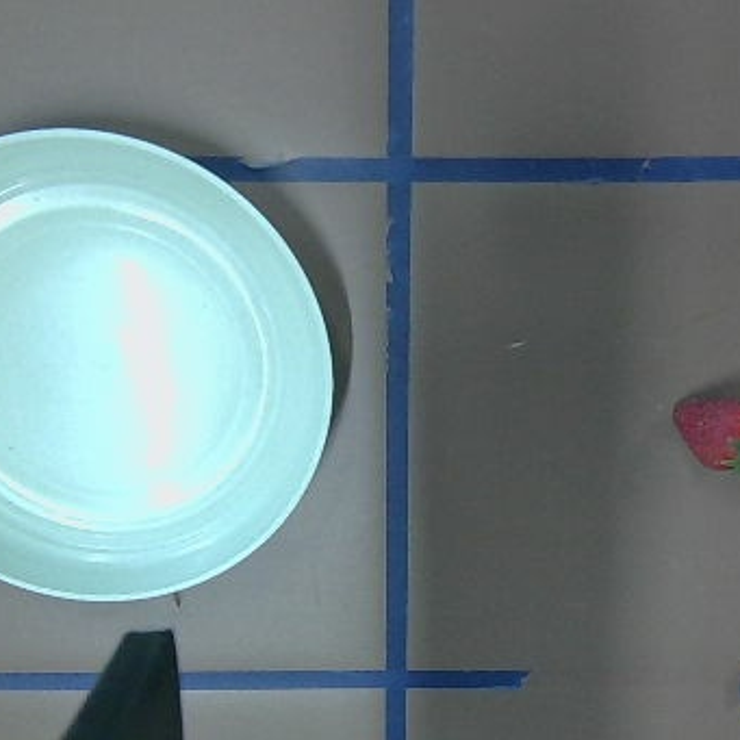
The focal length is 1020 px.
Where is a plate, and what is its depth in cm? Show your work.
Pixel: (90, 363)
Opposite edges: (85, 131), (85, 597)
Span in the image = 597 - 131 = 466 px
Physical span ≈ 19.7 cm
Depth = focal length · physical span / span in the image = 1020 · 19.7 / 466 = 43.1 cm
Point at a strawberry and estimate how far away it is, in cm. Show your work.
Pixel: (721, 428)
Opposite edges: (718, 400), (718, 469)
Span in the image = 469 - 400 = 69 px
Physical span ≈ 2.9 cm
Depth = focal length · physical span / span in the image = 1020 · 2.9 / 69 = 42.9 cm
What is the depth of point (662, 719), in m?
0.492
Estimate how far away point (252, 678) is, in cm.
48.2
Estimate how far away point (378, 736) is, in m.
0.493
